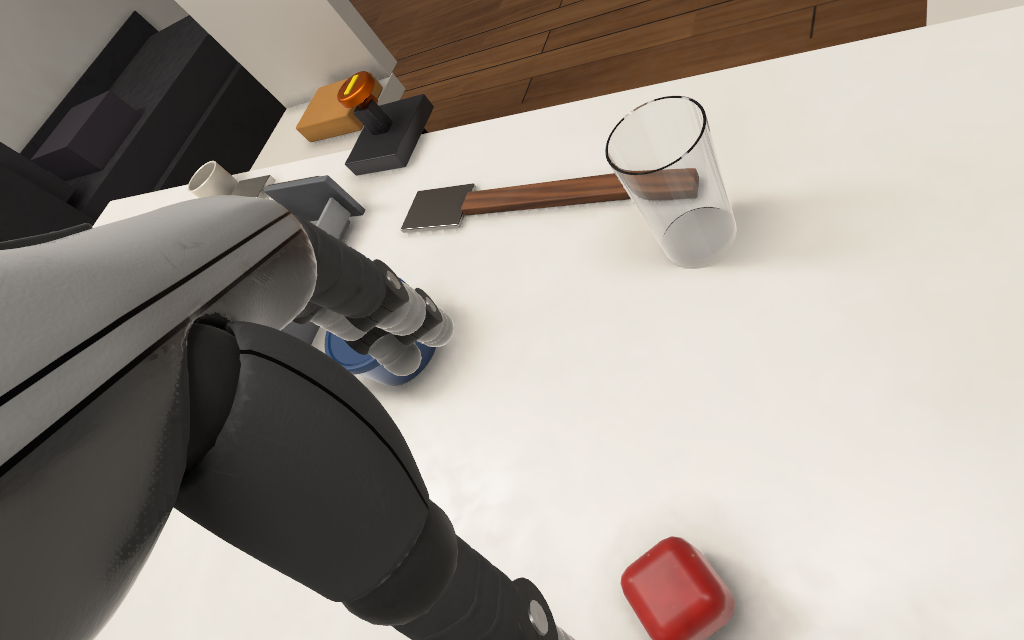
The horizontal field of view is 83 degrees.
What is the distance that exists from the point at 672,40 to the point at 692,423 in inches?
71.03

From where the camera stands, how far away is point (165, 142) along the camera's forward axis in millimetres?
2455

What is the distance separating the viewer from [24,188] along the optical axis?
2025 millimetres

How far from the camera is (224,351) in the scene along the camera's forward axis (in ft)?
0.263

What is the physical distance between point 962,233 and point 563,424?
300 millimetres

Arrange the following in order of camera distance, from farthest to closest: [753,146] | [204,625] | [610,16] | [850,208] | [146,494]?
[610,16] → [204,625] → [753,146] → [850,208] → [146,494]

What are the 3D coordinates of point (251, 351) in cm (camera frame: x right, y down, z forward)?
(-3.6, 0.4, 8.1)

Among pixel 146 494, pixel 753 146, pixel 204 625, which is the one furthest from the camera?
pixel 204 625

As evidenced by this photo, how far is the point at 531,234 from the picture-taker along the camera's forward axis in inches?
23.09

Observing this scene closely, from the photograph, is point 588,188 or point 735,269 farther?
point 588,188

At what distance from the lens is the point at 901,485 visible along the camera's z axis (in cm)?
33.1

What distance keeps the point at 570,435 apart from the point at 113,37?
3.764m

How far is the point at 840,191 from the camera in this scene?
43.9 centimetres

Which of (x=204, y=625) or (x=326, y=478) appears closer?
(x=326, y=478)

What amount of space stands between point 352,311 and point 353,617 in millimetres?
403

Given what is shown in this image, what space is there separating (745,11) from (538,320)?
1.704 meters

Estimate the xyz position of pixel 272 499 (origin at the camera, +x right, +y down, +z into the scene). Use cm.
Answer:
(-3.3, 2.5, 8.0)

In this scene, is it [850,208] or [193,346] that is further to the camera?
[850,208]

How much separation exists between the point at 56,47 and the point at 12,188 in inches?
55.14

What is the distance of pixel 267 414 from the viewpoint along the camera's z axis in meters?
0.078

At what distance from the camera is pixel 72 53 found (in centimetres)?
296.1

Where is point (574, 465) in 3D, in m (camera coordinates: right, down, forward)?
(0.047, 0.110, 0.438)

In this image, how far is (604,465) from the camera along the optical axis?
426 millimetres
